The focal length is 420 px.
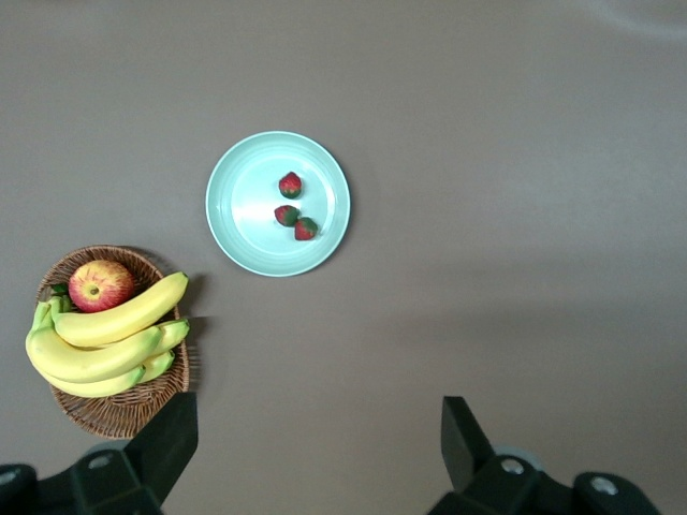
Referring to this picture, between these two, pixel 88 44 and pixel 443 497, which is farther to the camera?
pixel 88 44

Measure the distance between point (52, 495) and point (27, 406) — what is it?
27.11 inches

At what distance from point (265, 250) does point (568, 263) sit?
17.03 inches

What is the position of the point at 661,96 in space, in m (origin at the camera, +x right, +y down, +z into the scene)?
(0.437, -0.231, 0.573)

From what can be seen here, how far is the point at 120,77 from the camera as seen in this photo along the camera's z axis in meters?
0.587

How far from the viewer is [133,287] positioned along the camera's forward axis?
574mm

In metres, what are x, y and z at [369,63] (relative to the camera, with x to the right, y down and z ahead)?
(0.032, -0.277, 0.579)

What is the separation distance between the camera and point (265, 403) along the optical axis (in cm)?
61.4

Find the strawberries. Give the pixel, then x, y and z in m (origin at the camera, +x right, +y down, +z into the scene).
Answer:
(290, 185), at (-0.076, -0.104, 0.561)

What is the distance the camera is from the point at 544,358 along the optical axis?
0.601 meters

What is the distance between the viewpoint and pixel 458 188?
587 mm

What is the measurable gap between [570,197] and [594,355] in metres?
0.232

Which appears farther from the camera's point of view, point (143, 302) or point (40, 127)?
point (40, 127)

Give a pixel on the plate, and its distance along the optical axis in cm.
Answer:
[245,219], 58.9 cm

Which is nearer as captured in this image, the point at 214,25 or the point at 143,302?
the point at 143,302

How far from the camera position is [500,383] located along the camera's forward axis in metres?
0.604

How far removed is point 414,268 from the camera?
59.6 cm

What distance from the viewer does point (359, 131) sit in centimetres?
58.5

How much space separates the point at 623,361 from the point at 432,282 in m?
0.303
